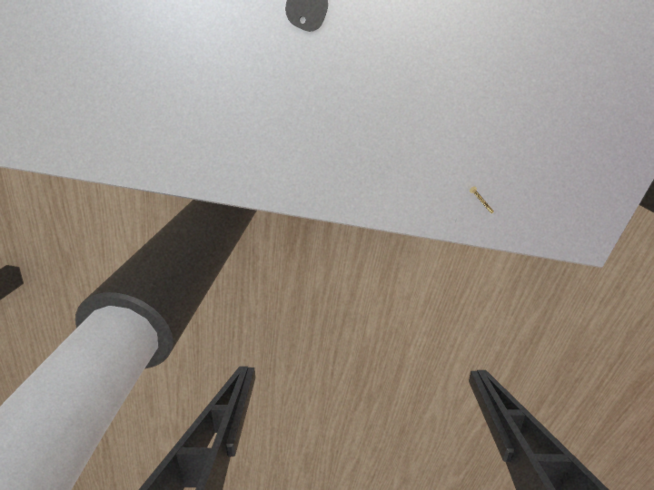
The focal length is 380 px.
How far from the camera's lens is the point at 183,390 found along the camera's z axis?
154.6 cm

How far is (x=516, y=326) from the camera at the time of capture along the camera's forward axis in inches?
50.96

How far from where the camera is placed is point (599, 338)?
1295 millimetres

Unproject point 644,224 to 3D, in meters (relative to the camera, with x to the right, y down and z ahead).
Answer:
(0.929, -0.060, 1.100)

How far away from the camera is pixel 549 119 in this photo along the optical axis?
0.255 metres

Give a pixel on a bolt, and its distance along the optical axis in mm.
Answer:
[480, 199], 280 mm

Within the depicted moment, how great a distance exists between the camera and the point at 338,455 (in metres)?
1.675

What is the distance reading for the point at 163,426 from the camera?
1659mm

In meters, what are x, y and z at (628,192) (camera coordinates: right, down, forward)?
(0.220, -0.038, 0.275)

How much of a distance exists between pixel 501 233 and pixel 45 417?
33.4 centimetres

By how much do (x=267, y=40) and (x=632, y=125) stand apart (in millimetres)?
250

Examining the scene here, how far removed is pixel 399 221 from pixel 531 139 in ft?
0.353

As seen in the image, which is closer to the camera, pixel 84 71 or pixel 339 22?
pixel 339 22

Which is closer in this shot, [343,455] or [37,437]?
[37,437]

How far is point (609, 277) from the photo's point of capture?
1186mm

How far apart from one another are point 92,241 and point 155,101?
118.3cm

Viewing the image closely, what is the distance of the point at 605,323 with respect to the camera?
1.266m

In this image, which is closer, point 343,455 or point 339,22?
point 339,22
